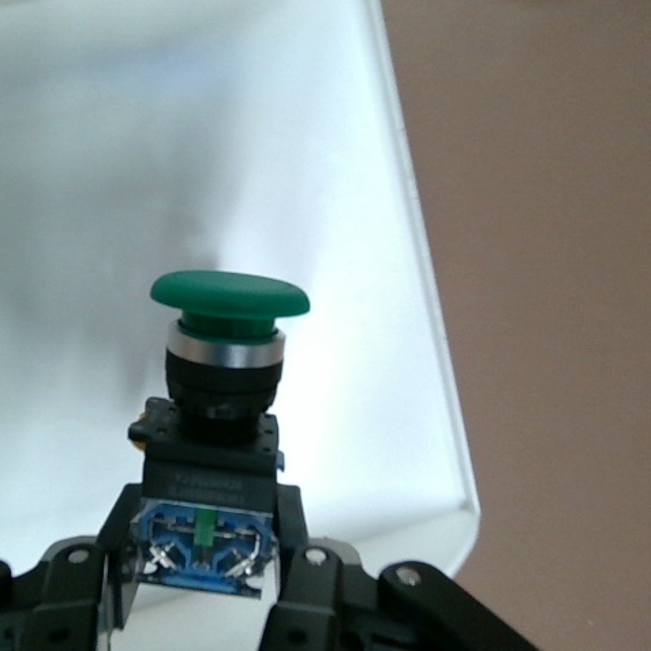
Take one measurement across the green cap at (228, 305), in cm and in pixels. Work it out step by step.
Real size ~ 3.5 cm
Opposite edges: (152, 297), (299, 314)
Size in the image = sqrt((299 - 152)**2 + (314 - 297)**2) = 148 px
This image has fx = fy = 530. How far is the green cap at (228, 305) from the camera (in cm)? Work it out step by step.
Depth = focal length * real size / size in the image = 530 * 3.5 / 148 = 12.5 cm
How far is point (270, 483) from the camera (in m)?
0.125
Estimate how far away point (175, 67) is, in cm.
21.3
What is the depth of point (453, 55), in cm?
24.1
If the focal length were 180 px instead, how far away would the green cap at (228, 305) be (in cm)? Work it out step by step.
Depth = focal length * real size / size in the image = 180 * 3.5 / 148 = 4.3 cm
